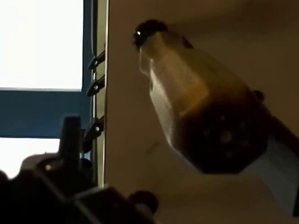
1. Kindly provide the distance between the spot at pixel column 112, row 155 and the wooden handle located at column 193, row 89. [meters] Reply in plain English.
The spot at pixel column 112, row 155 and the wooden handle located at column 193, row 89 sit about 0.212 meters from each other.
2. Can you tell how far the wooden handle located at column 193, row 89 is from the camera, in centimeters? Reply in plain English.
The camera sees the wooden handle located at column 193, row 89 at a depth of 13.9 centimeters.
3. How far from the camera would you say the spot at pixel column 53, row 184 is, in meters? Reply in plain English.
The spot at pixel column 53, row 184 is at a depth of 0.110 meters.
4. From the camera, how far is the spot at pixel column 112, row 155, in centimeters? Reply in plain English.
The camera is separated from the spot at pixel column 112, row 155 by 34.1 centimeters.
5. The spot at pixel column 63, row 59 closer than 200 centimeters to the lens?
No.
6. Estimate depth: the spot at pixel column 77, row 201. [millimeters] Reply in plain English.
The spot at pixel column 77, row 201 lies at roughly 95 millimeters from the camera.
